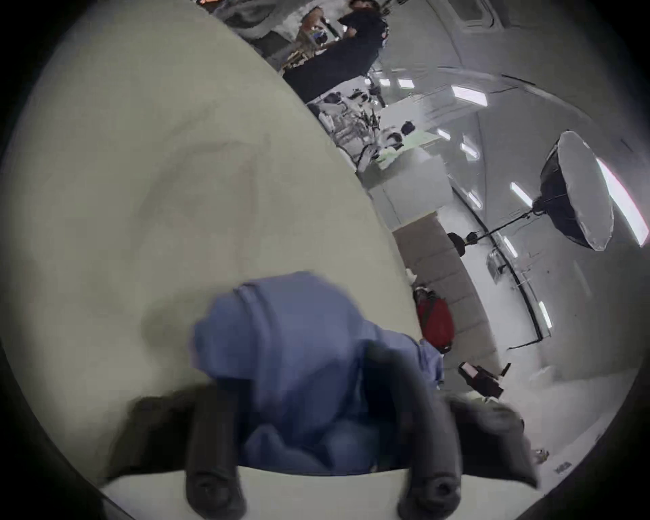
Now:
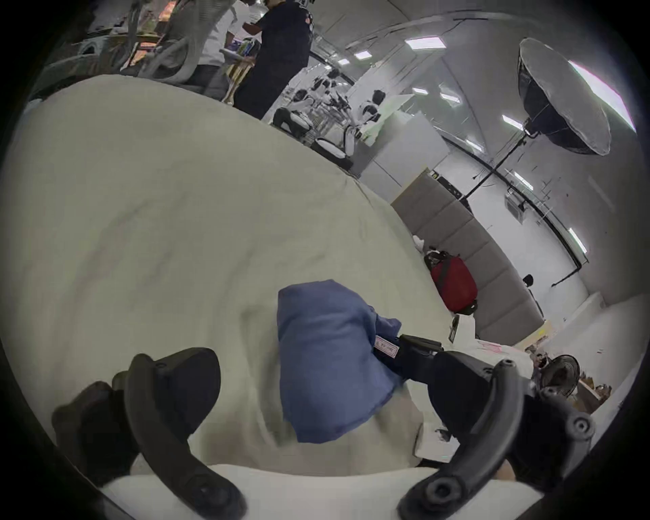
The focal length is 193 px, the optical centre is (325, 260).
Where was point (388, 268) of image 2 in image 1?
[397, 295]
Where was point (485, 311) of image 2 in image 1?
[457, 353]
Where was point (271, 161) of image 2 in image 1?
[326, 158]
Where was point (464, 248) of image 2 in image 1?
[450, 293]
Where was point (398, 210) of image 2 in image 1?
[397, 240]
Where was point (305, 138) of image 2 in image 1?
hidden
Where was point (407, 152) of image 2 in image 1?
[414, 187]
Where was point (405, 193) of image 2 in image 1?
[407, 227]
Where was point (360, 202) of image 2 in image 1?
[377, 225]
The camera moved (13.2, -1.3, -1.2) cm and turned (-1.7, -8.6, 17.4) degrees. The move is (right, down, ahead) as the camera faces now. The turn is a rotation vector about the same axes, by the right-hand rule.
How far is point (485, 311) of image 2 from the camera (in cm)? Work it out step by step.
In image 1: (457, 353)
Lens distortion: too large to triangulate
Depth by eye ≈ 66.4 cm
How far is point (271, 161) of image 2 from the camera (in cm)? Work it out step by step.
In image 1: (326, 158)
Lens distortion: too large to triangulate
Depth by eye ≈ 46.1 cm
